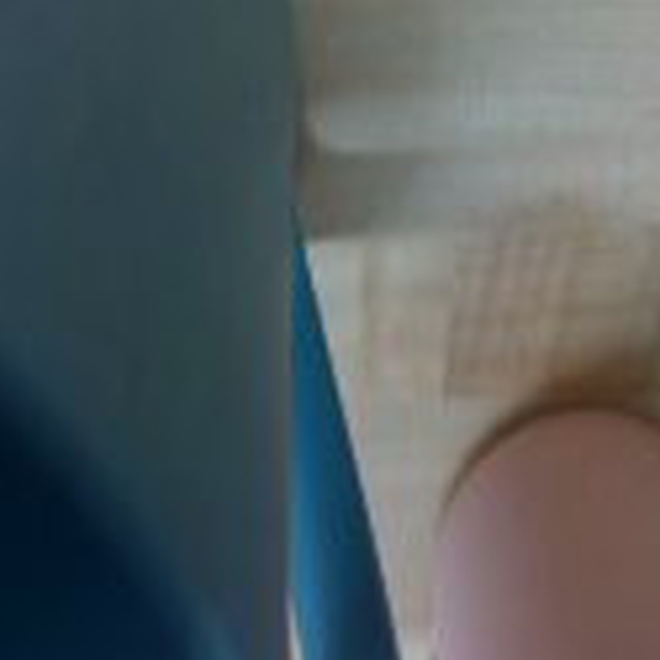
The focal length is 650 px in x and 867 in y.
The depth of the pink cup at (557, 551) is 13.9 centimetres.
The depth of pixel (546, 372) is 14.9 centimetres.
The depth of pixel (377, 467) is 16.2 centimetres.
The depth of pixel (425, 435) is 15.7 centimetres.
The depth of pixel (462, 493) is 16.0 centimetres.
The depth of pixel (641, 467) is 14.5 centimetres.
